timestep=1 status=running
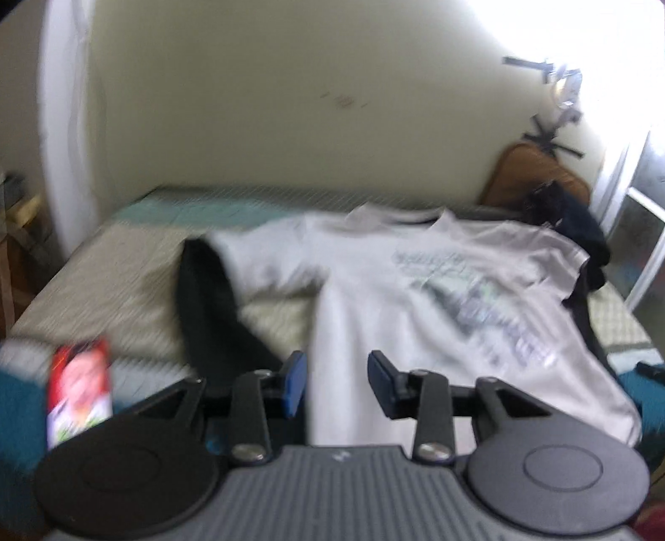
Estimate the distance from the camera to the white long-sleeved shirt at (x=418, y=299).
40.6 cm

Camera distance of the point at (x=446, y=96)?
56.3 cm

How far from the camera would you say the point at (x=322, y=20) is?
46.2 cm

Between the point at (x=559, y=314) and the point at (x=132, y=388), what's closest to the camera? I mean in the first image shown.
The point at (x=132, y=388)

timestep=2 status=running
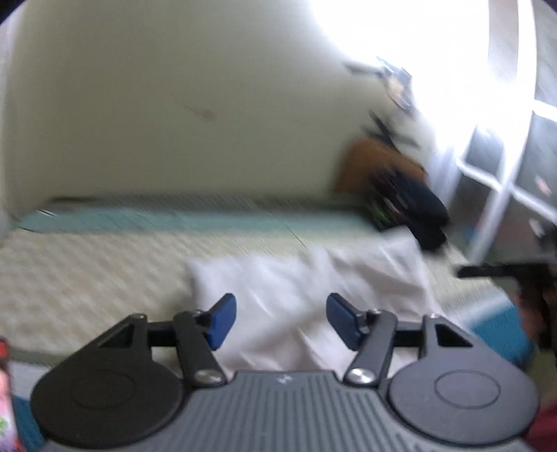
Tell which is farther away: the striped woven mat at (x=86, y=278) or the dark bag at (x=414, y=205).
The dark bag

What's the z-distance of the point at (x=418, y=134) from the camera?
69.2 cm

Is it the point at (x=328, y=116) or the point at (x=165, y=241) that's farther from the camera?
The point at (x=328, y=116)

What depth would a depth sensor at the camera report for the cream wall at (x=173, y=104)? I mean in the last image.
46.6 cm

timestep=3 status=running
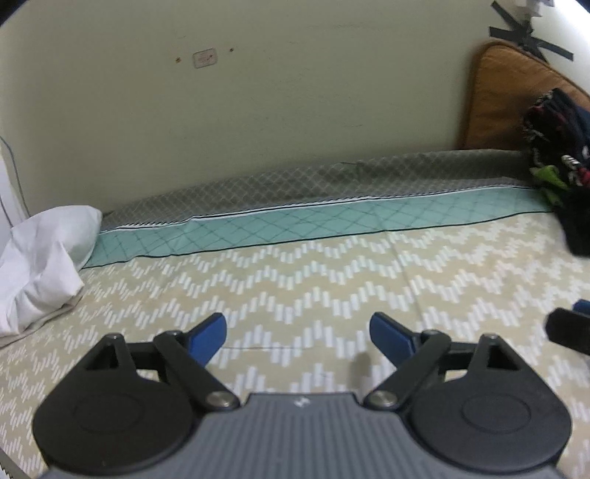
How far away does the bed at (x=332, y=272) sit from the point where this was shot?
21.8 cm

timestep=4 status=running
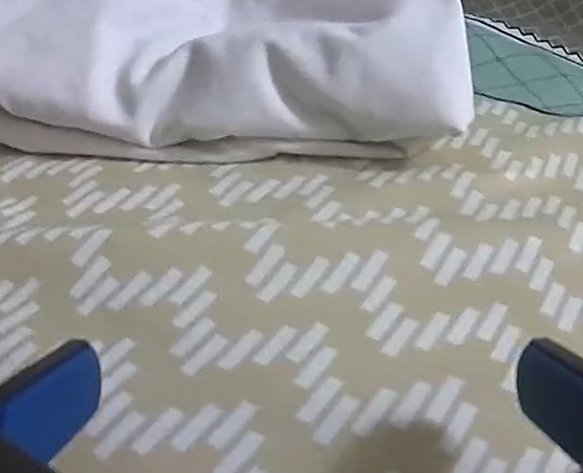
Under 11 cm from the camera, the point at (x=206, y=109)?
Nope

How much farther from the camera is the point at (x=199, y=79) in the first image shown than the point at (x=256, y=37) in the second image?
7.7 cm

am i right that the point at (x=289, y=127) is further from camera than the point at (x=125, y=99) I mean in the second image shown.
Yep

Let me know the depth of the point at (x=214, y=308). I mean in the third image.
20.2 cm

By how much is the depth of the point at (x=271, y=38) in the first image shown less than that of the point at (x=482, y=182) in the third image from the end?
19.1 cm

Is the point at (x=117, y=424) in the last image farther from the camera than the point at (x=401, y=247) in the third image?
Nope

